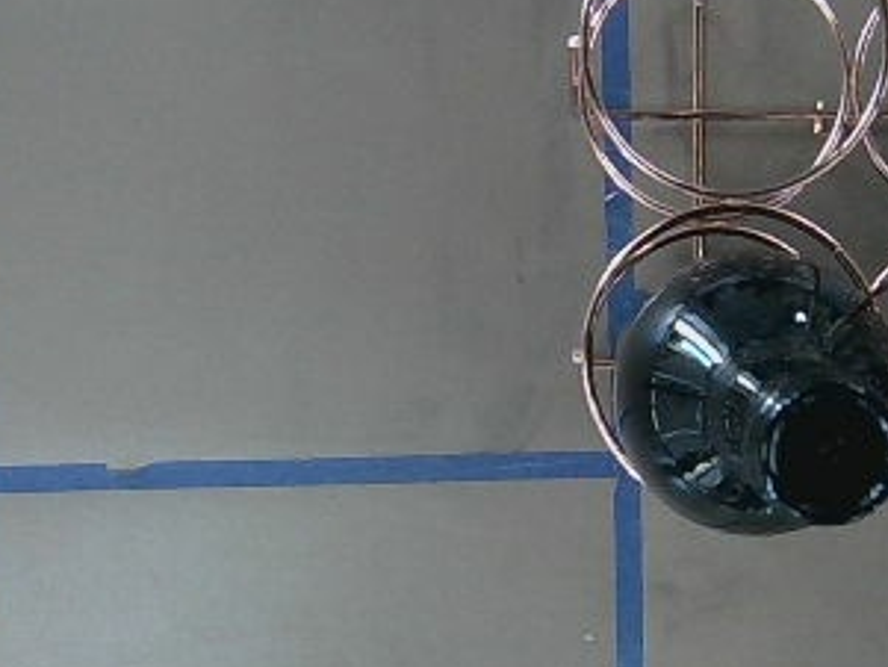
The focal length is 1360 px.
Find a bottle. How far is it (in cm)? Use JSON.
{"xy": [798, 402], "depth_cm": 24.2}
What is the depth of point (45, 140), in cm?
49.0
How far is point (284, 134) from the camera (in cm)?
48.9
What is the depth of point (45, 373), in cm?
49.5
